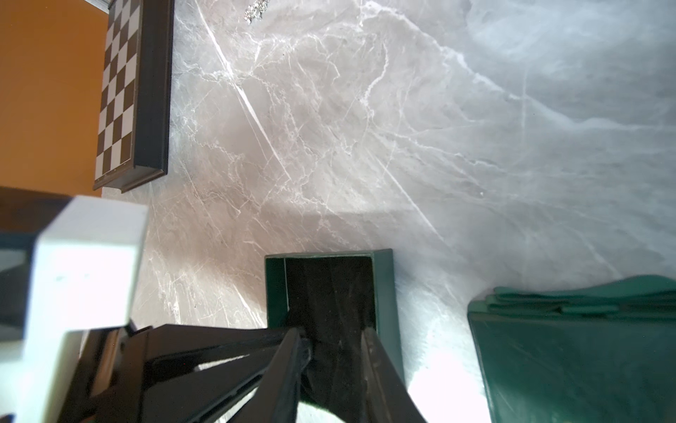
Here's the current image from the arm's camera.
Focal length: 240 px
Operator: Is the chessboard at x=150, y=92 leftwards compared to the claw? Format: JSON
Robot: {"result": true}
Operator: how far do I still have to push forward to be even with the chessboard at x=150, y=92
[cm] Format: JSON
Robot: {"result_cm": 28.9}
